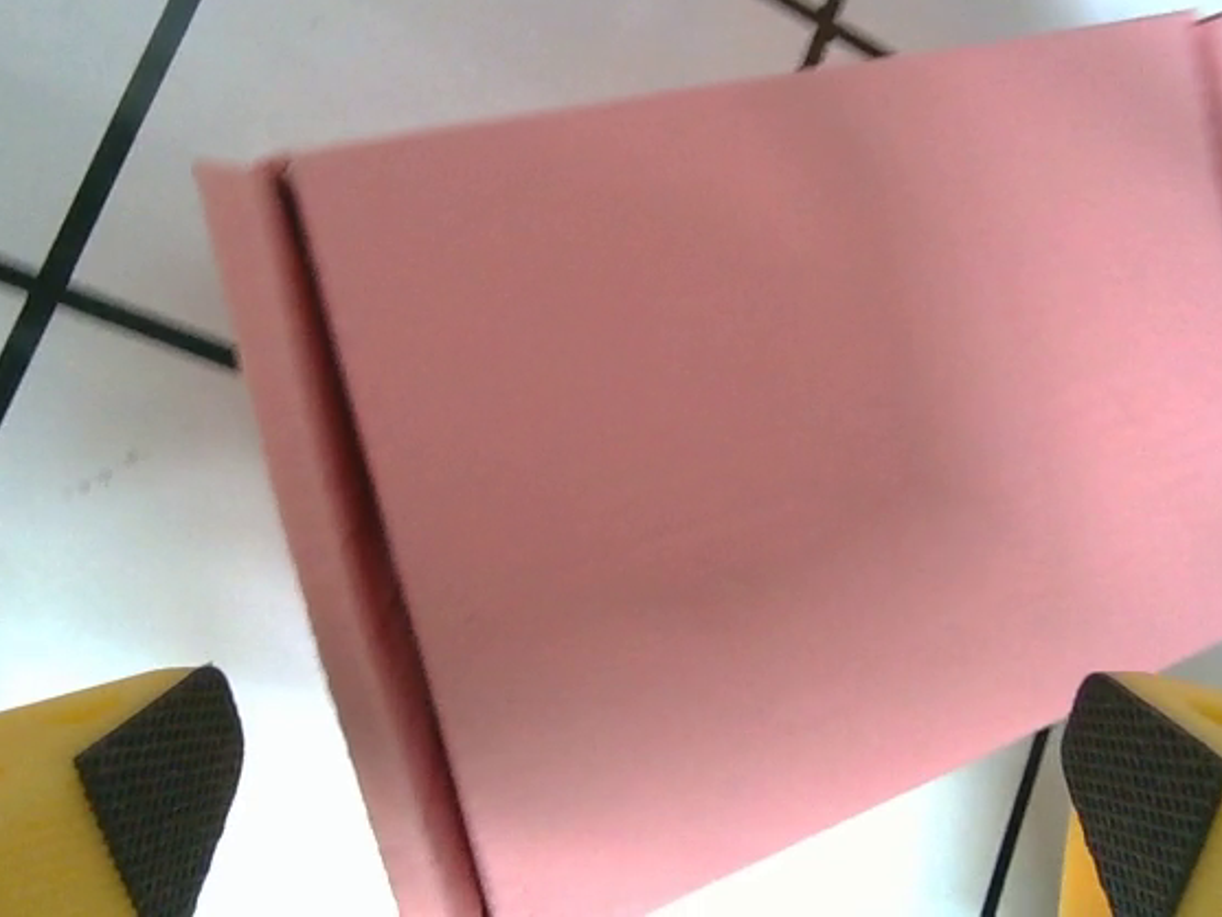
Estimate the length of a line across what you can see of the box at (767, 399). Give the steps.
Physical span: about 10.2 cm
Opposite edges: (717, 86), (835, 824)
Span in the image = sqrt((835 - 717)^2 + (824 - 86)^2) = 747 px
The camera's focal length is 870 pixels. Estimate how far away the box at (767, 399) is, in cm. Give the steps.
Depth = focal length * physical span / span in the image = 870 * 10.2 / 747 = 11.9 cm
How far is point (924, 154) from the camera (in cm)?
12.3
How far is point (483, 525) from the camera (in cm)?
10.5
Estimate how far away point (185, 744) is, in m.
0.085
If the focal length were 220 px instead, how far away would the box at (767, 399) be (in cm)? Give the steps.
Depth = focal length * physical span / span in the image = 220 * 10.2 / 747 = 3.0 cm
